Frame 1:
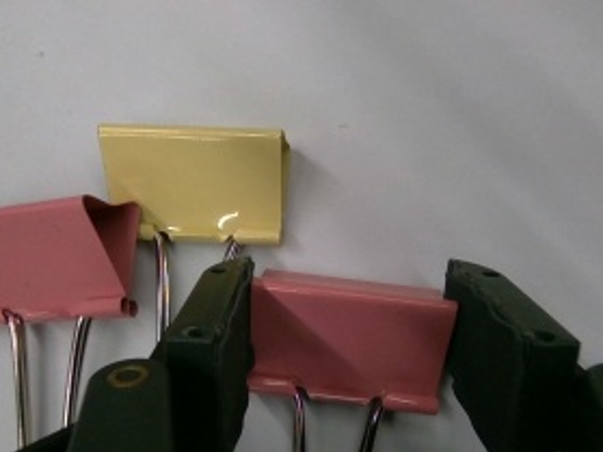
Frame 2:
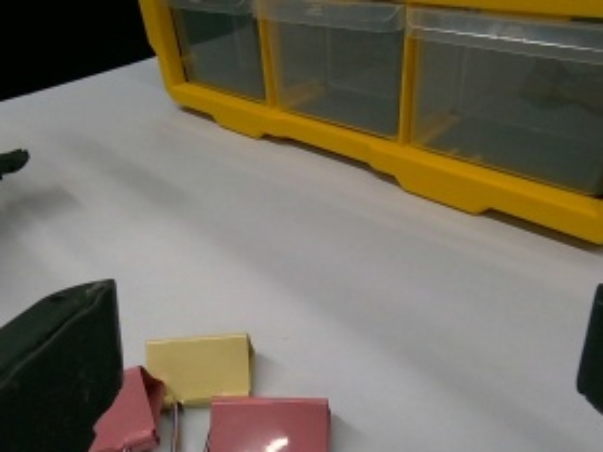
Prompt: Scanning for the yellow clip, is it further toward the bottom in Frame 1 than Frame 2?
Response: no

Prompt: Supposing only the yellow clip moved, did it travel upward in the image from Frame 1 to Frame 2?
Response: no

